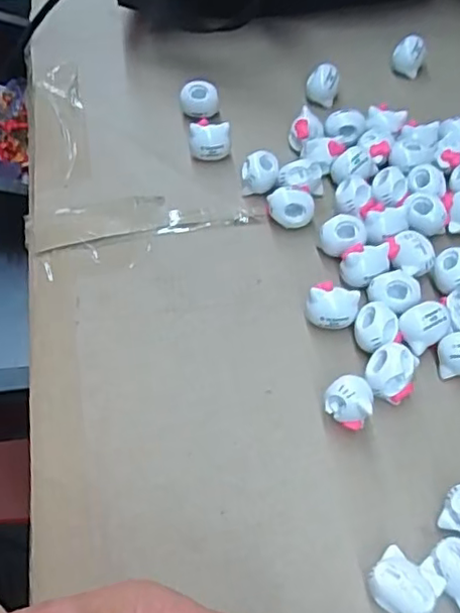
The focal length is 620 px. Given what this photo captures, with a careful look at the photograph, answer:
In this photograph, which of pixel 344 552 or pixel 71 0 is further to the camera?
pixel 71 0

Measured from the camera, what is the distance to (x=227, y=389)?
0.964 feet

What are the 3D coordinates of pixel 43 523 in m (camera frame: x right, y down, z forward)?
(-0.079, 0.092, 0.255)

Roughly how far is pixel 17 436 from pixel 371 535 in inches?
14.90

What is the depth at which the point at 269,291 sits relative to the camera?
331 millimetres

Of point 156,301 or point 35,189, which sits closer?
point 156,301

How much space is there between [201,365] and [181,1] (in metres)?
0.300

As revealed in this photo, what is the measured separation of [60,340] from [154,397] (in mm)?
63

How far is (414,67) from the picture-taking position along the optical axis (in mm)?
457

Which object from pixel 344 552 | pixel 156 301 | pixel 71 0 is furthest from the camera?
pixel 71 0

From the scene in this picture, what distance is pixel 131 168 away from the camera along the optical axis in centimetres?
38.9

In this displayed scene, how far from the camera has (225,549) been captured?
25.1cm

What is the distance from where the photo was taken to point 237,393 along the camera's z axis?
0.959ft

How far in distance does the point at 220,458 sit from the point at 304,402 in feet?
0.160

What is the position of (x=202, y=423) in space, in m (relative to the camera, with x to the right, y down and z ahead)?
(-0.013, 0.055, 0.284)

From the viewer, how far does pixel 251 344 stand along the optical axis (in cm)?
30.9

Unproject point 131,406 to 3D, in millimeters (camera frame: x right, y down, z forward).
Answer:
(-47, 48, 290)

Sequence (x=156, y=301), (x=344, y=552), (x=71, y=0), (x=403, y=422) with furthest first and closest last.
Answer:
1. (x=71, y=0)
2. (x=156, y=301)
3. (x=403, y=422)
4. (x=344, y=552)

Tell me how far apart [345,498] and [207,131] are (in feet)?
0.768

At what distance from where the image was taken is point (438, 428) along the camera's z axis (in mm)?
286

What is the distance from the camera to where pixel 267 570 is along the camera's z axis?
24.7cm

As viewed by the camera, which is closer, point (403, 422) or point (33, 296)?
point (403, 422)

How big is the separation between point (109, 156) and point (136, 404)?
7.14 inches
